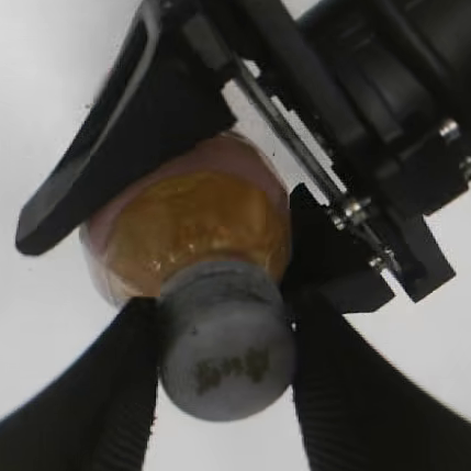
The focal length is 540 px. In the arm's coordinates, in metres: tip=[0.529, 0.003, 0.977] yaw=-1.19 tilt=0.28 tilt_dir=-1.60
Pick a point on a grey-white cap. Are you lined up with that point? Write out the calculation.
Grey-white cap: pixel (225, 355)
Where the gripper would land: (227, 336)
Error right in the picture ≈ -0.004 m
Error up in the picture ≈ 0.009 m (measured parallel to the ground, though from here the point appears below the landing spot)
Picture right, in the arm's axes = (cos(yaw), sin(yaw)) = (cos(-1.19), sin(-1.19)) = (0.372, -0.928)
Picture up, in the arm's axes = (-sin(yaw), cos(yaw)) = (0.928, 0.372)
Move = error right × picture right + error up × picture up = -0.004 × (0.372, -0.928) + 0.009 × (0.928, 0.372) = (0.007, 0.007) m
New position = tip + move = (0.529, 0.003) + (0.007, 0.007) = (0.536, 0.010) m
Distance to move = √(0.007² + 0.007²) = 0.010 m
Lined up (within 0.02 m)? 0.010 < 0.02, so yes
